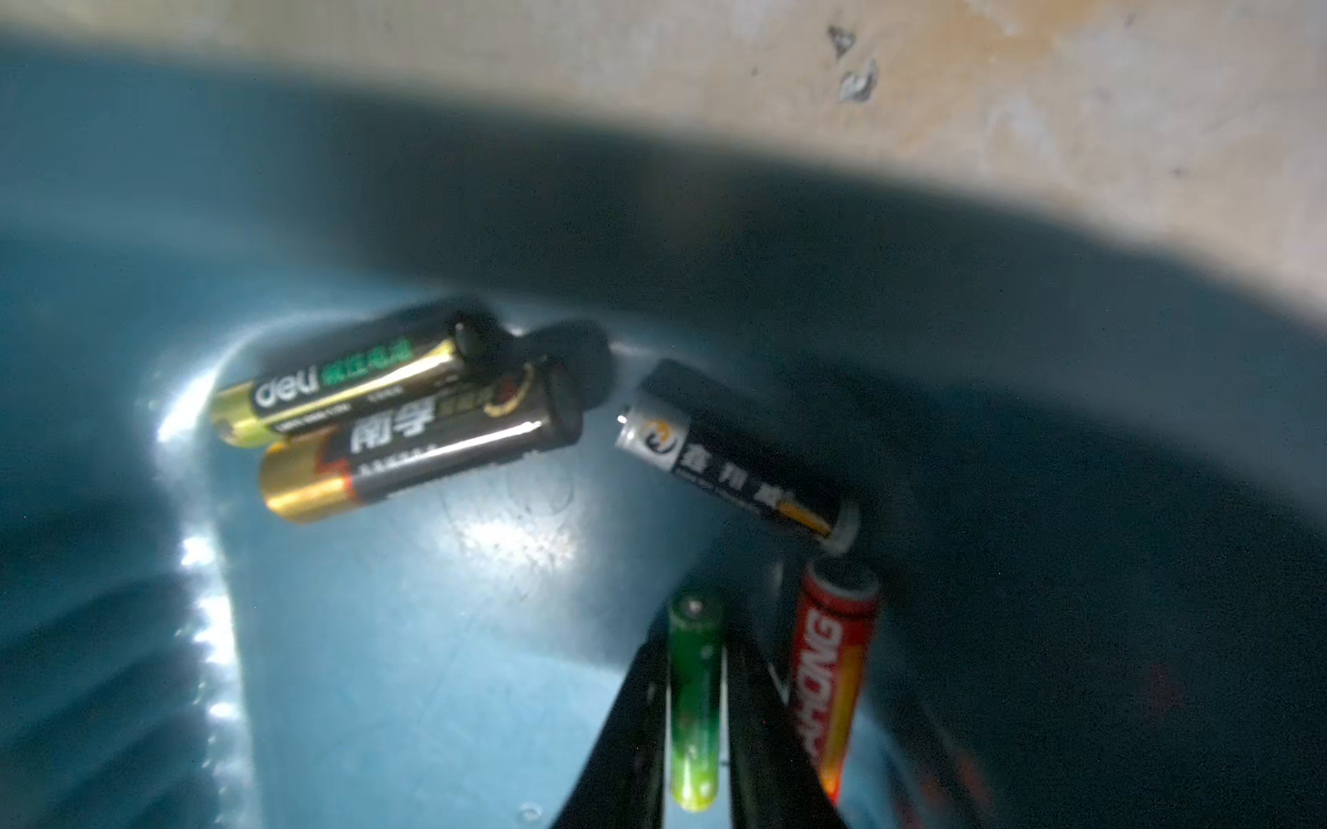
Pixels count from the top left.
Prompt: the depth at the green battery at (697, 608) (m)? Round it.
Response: 0.08 meters

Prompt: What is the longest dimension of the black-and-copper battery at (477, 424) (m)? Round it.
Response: 0.05 meters

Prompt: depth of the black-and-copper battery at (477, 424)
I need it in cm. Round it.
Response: 7 centimeters

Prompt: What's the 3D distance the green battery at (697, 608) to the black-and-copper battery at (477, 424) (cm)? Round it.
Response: 5 centimeters

